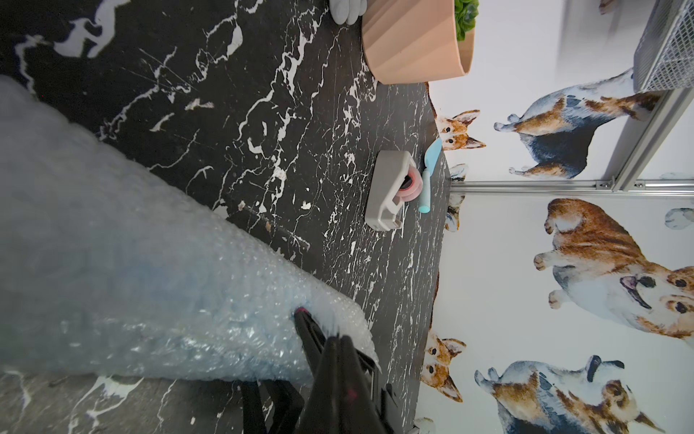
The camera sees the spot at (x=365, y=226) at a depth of 37 centimeters.
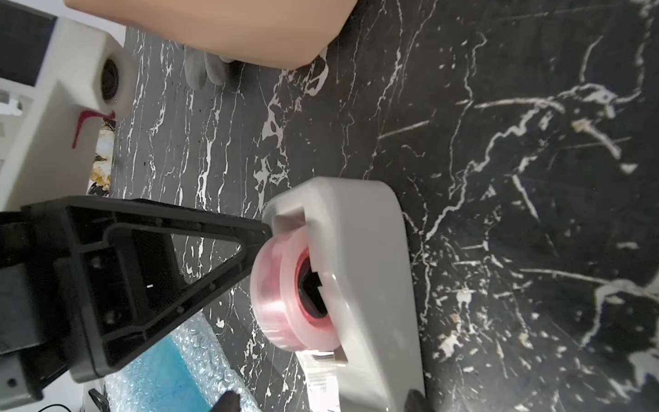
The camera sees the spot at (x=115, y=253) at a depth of 12 centimeters.
